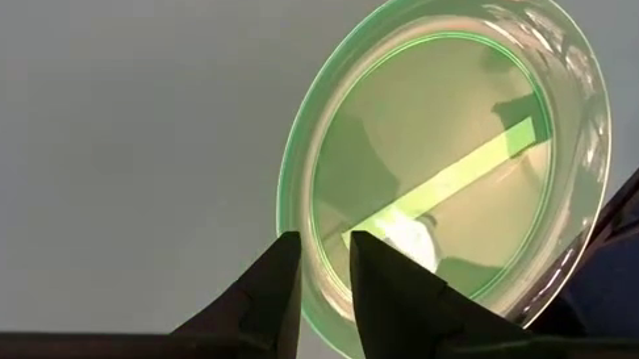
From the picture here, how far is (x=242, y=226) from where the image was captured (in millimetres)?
148

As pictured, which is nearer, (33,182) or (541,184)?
(33,182)

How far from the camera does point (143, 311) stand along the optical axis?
140 millimetres

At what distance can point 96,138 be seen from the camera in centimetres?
11.9

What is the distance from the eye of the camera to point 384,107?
0.16 metres

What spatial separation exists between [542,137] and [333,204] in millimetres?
102

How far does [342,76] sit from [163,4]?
0.206 ft

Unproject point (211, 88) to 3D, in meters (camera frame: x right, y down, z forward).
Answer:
(-0.034, -0.028, 0.131)

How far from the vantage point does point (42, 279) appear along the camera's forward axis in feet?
0.40

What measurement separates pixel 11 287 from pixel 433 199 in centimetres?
15.4

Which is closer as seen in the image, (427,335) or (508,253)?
(427,335)

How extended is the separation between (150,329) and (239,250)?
41mm

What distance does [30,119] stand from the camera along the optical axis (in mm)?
111

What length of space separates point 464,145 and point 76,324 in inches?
6.25

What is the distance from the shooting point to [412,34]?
156 mm

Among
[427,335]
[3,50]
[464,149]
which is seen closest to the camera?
[427,335]

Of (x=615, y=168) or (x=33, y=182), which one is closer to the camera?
(x=33, y=182)

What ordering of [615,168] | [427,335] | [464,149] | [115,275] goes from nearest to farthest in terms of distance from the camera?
[427,335], [115,275], [464,149], [615,168]

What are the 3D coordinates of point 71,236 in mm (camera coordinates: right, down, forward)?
(-76, 17, 124)

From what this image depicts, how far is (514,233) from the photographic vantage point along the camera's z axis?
0.20 m

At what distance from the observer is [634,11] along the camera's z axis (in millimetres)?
203

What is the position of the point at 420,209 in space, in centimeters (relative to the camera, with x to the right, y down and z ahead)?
(4.1, 1.2, 18.0)

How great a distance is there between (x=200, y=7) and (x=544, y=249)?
0.598 ft
